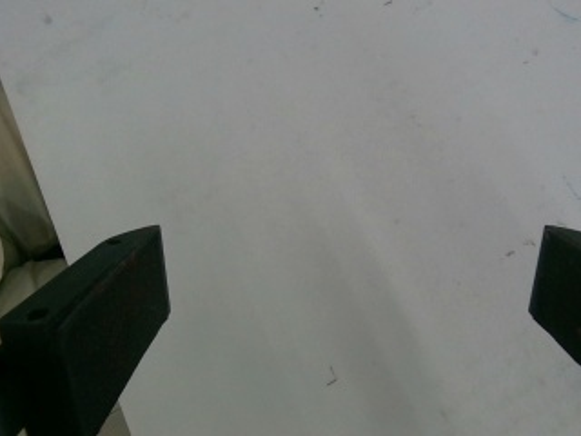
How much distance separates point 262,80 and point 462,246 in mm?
140

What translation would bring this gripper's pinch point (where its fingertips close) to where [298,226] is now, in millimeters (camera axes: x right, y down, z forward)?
(-10, -2, 92)

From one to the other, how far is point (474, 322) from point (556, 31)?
165 mm

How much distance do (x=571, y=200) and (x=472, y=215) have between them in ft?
0.161

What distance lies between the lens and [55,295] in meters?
0.067

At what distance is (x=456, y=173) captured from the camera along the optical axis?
19.9 cm

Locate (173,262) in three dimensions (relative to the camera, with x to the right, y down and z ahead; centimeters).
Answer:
(-6.0, 2.3, 20.8)

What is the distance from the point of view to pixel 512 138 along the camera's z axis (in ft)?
0.652

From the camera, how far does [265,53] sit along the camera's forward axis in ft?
0.747

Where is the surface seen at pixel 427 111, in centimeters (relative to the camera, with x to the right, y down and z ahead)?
(7.4, -5.7, 20.8)

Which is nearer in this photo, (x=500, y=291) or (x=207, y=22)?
(x=500, y=291)

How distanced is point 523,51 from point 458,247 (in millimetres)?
116

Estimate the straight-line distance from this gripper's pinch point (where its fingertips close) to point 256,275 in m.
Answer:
0.097

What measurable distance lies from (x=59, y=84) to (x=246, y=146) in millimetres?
123

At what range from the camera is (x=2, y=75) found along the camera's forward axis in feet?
0.811

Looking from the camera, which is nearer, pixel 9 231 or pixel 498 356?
pixel 498 356

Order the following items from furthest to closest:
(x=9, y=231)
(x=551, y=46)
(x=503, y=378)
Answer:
(x=9, y=231) > (x=551, y=46) > (x=503, y=378)

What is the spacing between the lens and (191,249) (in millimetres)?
208

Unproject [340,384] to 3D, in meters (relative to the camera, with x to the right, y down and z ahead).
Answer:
(0.024, 0.078, 0.184)

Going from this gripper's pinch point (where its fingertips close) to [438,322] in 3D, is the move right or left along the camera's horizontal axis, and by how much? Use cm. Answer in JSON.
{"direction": "right", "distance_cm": 5.6}

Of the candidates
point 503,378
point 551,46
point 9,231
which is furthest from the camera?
point 9,231

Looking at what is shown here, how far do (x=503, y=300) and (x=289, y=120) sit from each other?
142 millimetres

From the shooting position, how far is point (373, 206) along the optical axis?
0.659 feet

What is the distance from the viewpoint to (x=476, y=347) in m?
0.180

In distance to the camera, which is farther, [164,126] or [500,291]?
[164,126]

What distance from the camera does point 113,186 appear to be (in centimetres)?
22.2

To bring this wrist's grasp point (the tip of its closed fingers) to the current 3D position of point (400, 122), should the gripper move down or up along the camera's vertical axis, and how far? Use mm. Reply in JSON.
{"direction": "up", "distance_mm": 58}
